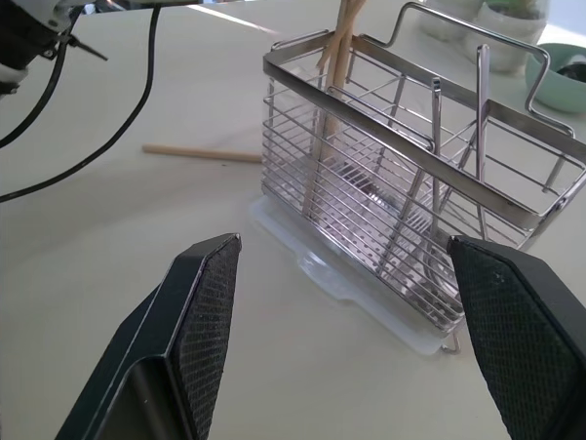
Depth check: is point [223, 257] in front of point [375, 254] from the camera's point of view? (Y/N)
Y

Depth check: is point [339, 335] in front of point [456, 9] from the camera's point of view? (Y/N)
Y

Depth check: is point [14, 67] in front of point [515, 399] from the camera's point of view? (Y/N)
N

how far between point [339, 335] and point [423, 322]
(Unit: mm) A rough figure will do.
64 mm

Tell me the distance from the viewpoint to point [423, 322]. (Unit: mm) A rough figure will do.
283 mm

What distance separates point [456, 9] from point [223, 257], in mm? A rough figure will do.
691 mm

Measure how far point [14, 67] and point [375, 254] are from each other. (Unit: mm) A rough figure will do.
294 mm

